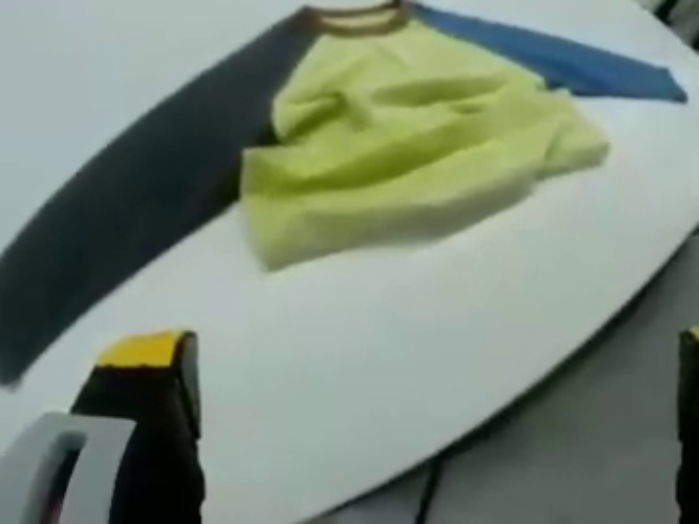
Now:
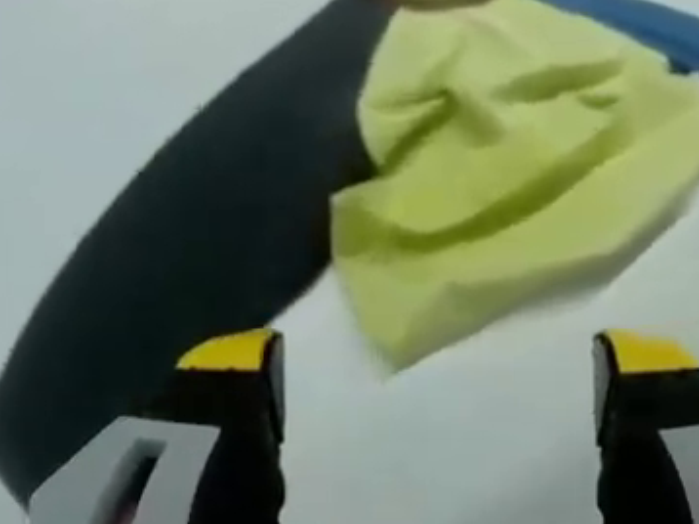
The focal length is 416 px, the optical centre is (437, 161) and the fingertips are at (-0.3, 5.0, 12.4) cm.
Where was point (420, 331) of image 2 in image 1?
[294, 246]
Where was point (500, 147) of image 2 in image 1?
[369, 133]
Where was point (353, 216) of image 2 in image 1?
[257, 166]
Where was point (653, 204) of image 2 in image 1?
[484, 181]
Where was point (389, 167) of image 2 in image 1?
[288, 139]
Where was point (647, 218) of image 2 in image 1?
[475, 194]
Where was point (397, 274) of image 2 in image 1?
[281, 208]
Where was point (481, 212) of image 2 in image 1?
[347, 174]
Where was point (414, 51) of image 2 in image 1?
[325, 66]
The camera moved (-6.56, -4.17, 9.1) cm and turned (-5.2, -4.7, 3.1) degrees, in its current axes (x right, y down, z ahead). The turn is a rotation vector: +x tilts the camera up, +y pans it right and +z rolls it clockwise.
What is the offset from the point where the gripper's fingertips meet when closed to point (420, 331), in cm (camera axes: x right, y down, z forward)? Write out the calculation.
In image 1: (294, 246)
Lens distortion: small
With the camera's turn undone = (294, 246) rotated by (5.2, 4.7, -3.1) degrees = (337, 212)
Shift in y = 212 - 331 = -119 px
Pixels from centre = 212 - 161 = 51 px
Depth = (focal length * move down - pixels from centre * move ahead) / shift = (416 * (-4.17) - 51 * 9.1) / (-119) = (-1734.72 - 464.1) / (-119) = -2198.82 / (-119) = 18.5 cm
Right of the camera ≈ -0.8 cm
Down from the camera ≈ 8.0 cm
From the fingertips = (right, down, depth) - fingertips = (-0.8, 8.0, 18.5) - (-0.3, 5.0, 12.4) = (-0.5, 3.0, 6.1) cm
Would closing now pinch that exact spot? no
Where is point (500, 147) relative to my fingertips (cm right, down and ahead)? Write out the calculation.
In image 1: (369, 133)
Lens distortion: small
With the camera's turn undone = (369, 133) rotated by (5.2, 4.7, -3.1) degrees = (401, 98)
Shift in x = 401 - 500 = -99 px
Pixels from centre = 401 - 437 = -36 px
Depth = (focal length * move right - pixels from centre * move ahead) / shift = (416 * (-6.56) - (-36) * 9.1) / (-99) = (-2728.96 - (-327.6)) / (-99) = -2401.36 / (-99) = 24.3 cm
Right of the camera = (x - centre x) * depth / focal length = (500 - 437) * 24.3 / 416 = 3.7 cm
Down from the camera = (y - centre y) * depth / focal length = (147 - 161) * 24.3 / 416 = -0.8 cm
From the fingertips = (right, down, depth) - fingertips = (3.7, -0.8, 24.3) - (-0.3, 5.0, 12.4) = (4.0, -5.8, 11.9) cm
Would closing now pinch that exact spot? no
